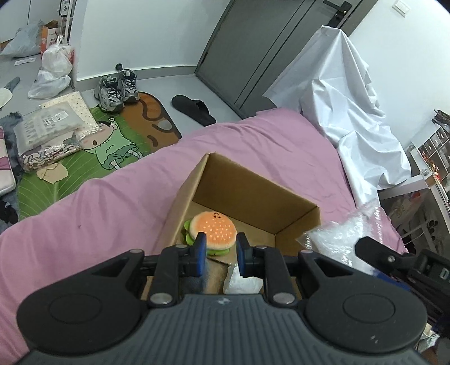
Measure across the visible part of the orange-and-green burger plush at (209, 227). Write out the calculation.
Actual size: about 5.0 cm
Edges: (209, 211), (211, 255)
Size in the image = sqrt((211 - 209)^2 + (255 - 211)^2) = 44 px
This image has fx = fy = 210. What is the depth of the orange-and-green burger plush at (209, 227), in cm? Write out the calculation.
Distance = focal length * actual size / size in the image = 210 * 5.0 / 44 = 23.9 cm
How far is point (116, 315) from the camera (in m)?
0.05
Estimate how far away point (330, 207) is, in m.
0.41
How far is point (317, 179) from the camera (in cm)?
44.4
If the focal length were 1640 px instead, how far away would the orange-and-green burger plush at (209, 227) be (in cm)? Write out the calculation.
Distance = focal length * actual size / size in the image = 1640 * 5.0 / 44 = 186.4 cm
